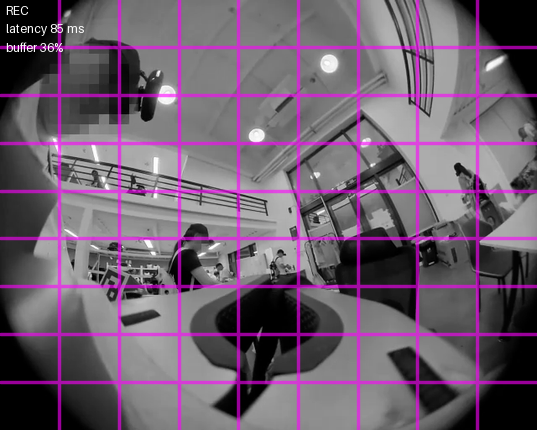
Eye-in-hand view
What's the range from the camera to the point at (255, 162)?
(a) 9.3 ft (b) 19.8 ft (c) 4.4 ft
b
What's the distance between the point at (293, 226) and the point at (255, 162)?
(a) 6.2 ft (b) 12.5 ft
b
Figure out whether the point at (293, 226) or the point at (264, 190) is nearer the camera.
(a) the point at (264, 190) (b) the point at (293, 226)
b
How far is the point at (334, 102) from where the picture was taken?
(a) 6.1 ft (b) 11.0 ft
b
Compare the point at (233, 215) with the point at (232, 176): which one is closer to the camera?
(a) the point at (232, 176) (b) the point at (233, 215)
b
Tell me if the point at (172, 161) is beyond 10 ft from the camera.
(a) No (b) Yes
b
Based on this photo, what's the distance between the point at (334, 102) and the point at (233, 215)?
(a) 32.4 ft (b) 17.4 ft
b
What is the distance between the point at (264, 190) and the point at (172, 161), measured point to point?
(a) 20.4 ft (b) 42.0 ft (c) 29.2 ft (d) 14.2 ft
d
